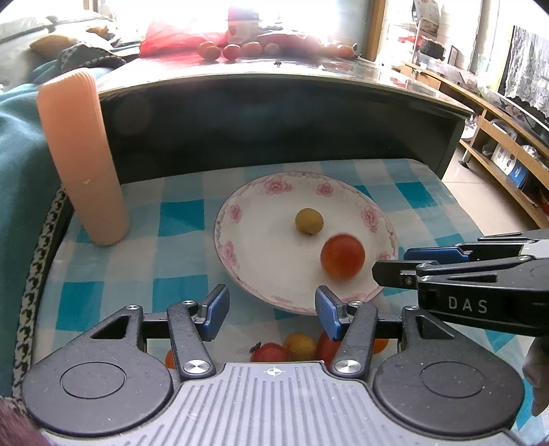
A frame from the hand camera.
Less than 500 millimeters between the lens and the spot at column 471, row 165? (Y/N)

N

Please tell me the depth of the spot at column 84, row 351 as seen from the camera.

about 56 millimeters

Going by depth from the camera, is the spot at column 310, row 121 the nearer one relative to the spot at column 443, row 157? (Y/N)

Y

